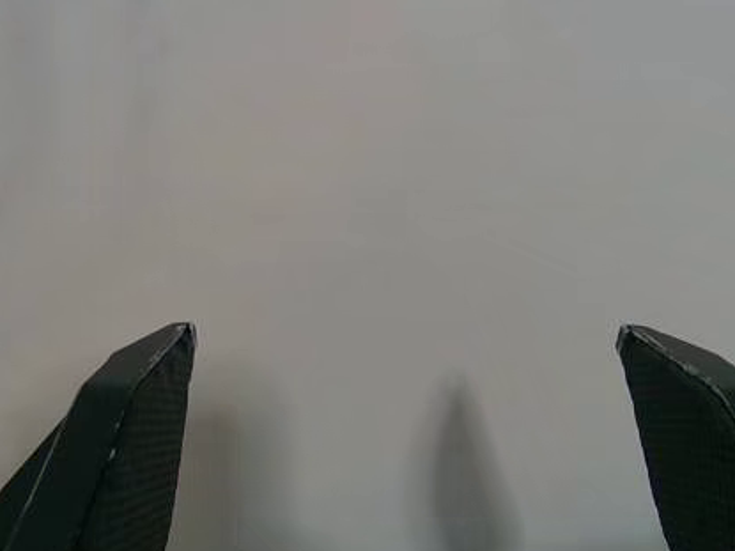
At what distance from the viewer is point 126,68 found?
8.47 inches

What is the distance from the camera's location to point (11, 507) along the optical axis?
0.070 meters

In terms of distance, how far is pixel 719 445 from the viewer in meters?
0.080

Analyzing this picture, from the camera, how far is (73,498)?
0.070 meters

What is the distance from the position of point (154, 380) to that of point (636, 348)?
0.067m

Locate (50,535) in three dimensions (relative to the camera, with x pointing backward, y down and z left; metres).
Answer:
(-0.066, 0.024, 0.029)

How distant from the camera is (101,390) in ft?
0.269

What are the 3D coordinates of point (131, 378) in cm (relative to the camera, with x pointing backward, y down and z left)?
(-8.4, 1.2, 2.8)

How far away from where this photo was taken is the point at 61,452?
74 millimetres

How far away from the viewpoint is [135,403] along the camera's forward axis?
0.082 metres

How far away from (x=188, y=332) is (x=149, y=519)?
0.034 metres

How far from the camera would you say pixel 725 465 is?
8.0 centimetres

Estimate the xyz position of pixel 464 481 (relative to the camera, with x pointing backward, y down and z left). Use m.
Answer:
(-0.181, 0.051, -0.024)

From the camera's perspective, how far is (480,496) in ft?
0.596
